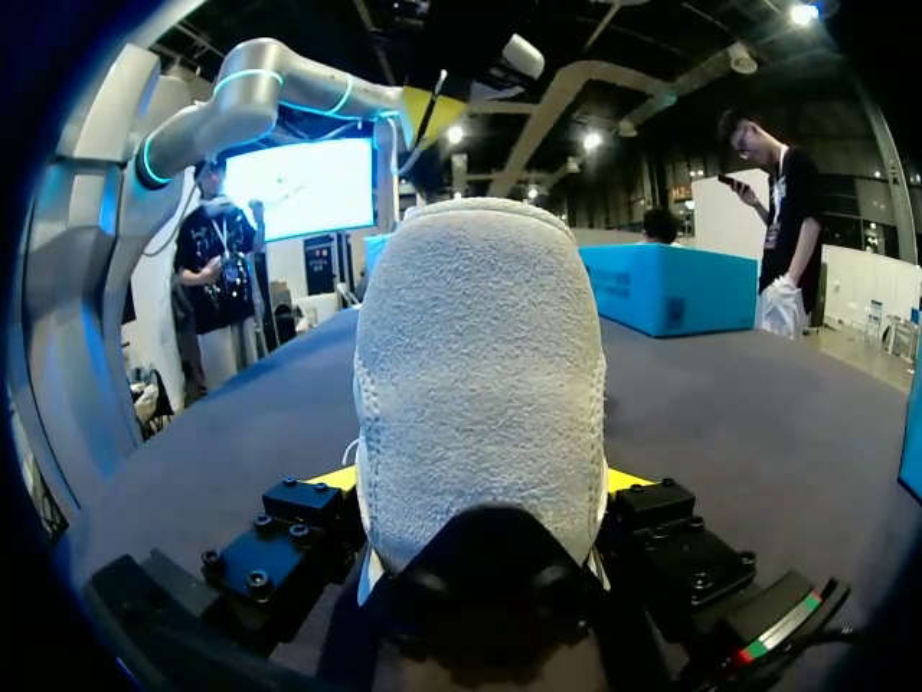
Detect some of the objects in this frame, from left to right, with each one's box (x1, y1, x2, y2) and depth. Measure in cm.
large display screen: [225, 138, 373, 242]; 145.8 cm
blue box: [364, 234, 390, 278]; 294.2 cm
blue box: [579, 244, 758, 337]; 38.8 cm

